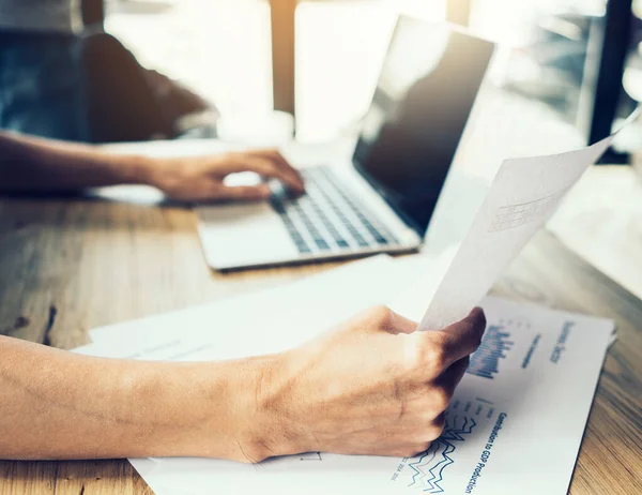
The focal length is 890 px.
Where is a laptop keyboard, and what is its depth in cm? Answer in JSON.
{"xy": [329, 216], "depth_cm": 79.2}
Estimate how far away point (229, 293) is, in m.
0.662
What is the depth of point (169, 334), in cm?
59.9
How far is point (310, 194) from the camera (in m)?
0.852
